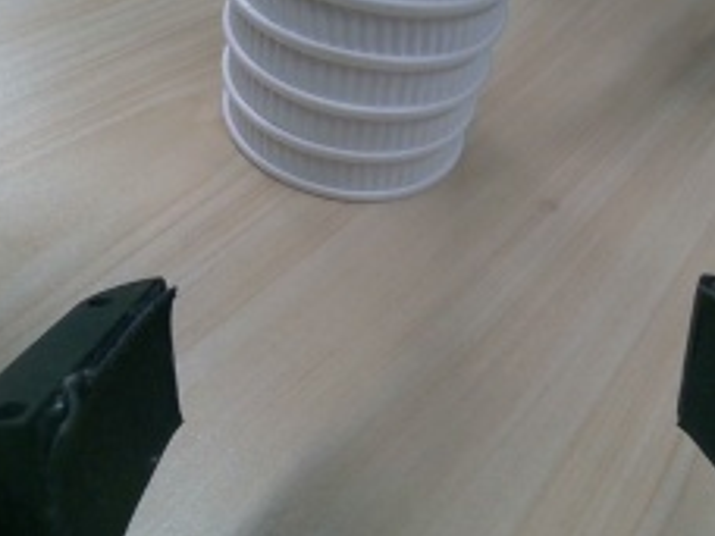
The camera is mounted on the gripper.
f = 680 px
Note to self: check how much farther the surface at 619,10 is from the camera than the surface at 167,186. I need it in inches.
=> 4.4
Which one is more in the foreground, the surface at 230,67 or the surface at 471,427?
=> surface at 471,427
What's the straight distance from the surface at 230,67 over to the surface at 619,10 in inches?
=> 7.7
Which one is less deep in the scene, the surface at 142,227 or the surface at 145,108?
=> surface at 142,227
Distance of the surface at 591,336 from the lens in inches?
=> 7.2
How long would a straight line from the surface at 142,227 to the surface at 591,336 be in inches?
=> 4.9
